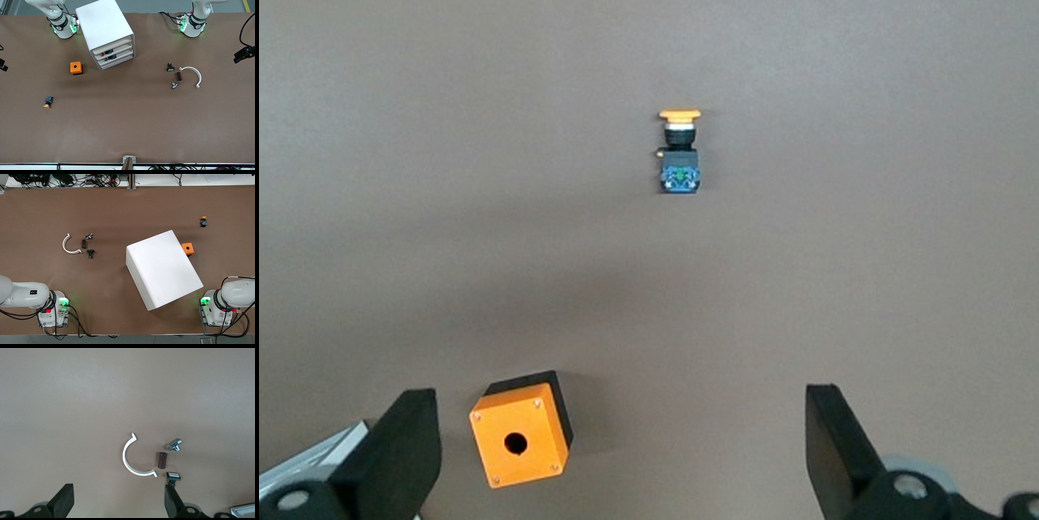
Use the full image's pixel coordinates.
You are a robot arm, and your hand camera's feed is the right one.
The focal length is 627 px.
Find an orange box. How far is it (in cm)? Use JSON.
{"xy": [522, 430], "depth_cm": 57.6}
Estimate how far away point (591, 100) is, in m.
0.604
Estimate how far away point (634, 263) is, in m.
0.619
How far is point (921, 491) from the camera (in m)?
0.102
